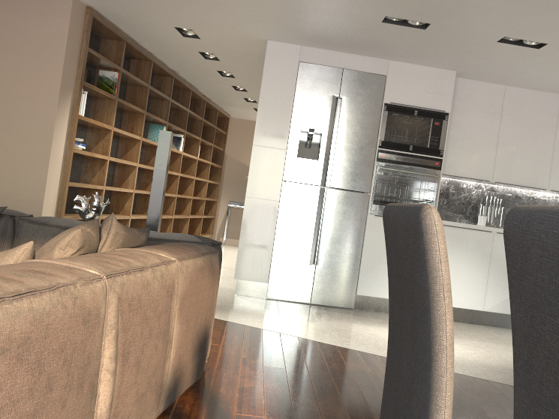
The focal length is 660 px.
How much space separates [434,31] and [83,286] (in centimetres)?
427

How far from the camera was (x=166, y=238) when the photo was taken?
341cm

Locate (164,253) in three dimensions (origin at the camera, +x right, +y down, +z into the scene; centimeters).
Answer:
(-45, 18, 266)

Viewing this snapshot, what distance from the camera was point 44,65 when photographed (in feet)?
19.6

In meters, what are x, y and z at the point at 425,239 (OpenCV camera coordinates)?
(0.24, 0.05, 1.06)

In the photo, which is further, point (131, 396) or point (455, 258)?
point (455, 258)

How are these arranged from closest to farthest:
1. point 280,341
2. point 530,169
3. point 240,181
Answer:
1. point 280,341
2. point 530,169
3. point 240,181

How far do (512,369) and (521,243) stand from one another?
4.33m

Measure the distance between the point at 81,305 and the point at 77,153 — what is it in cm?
496

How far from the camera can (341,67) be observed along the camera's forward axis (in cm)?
646

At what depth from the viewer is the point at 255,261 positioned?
645 cm

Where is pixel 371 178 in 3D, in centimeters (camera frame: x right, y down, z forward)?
(92, -30, 649)

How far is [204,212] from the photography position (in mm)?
12679

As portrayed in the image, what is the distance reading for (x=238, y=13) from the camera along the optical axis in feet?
18.6

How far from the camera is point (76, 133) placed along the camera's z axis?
6.96m

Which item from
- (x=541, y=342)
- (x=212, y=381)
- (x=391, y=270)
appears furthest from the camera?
(x=212, y=381)

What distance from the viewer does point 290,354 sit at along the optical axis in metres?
4.19

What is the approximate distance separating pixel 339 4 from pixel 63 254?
3.36m

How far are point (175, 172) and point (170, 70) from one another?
161 centimetres

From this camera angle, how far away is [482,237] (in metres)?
6.52

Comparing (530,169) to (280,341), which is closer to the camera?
(280,341)

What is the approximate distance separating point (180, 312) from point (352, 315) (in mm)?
3614

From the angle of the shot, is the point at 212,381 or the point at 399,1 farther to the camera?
the point at 399,1
